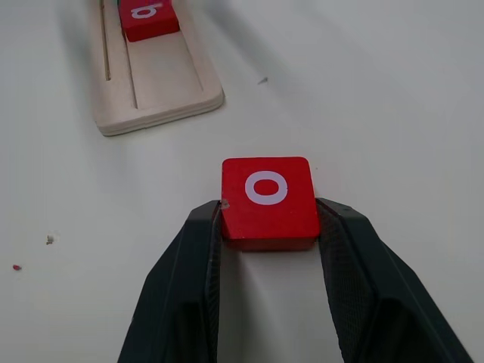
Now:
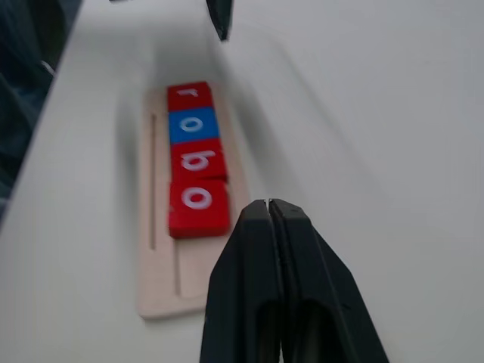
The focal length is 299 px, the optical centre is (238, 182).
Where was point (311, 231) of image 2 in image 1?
on the gripper
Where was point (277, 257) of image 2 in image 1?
on the gripper
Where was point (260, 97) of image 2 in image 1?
out of view
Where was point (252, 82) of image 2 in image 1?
out of view
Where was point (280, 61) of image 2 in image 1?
out of view
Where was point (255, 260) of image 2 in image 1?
on the gripper
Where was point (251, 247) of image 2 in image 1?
on the gripper
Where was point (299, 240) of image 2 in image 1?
on the gripper
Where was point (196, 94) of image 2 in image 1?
out of view
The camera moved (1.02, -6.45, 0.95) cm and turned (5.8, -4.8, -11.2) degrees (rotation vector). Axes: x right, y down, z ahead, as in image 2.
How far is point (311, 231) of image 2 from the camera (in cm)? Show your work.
Match in image 1: it moves with the camera, so can't triangulate
Depth by eye ≈ 7.3 cm
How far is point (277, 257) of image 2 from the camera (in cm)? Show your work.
Match in image 1: it moves with the camera, so can't triangulate
Depth by eye ≈ 6.7 cm
